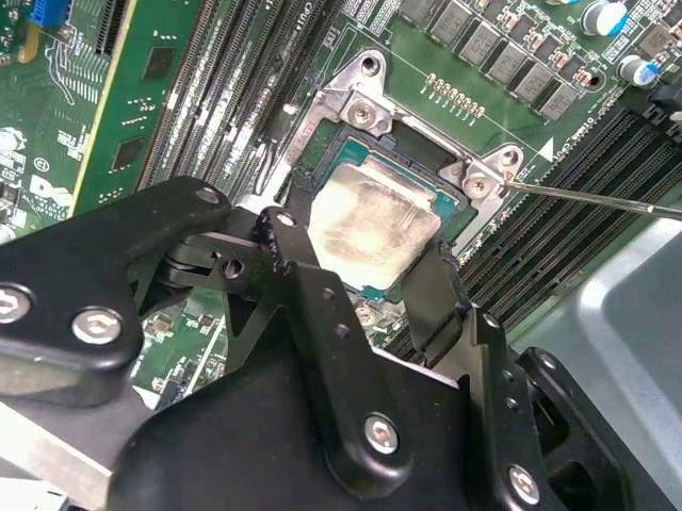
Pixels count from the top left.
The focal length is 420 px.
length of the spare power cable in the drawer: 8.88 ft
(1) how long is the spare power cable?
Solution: the spare power cable is 8.88 ft long.
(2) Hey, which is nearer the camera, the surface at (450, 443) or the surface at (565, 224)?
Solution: surface at (450, 443)
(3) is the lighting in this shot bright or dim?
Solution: fairly bright, with some glare on shiny metal
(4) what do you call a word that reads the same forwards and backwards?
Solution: a word like that is called a palindrome.
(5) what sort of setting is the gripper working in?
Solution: inside an open computer or server
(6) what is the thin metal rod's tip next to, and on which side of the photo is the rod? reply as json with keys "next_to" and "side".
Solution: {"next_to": "a corner screw of the metal socket frame", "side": "right"}
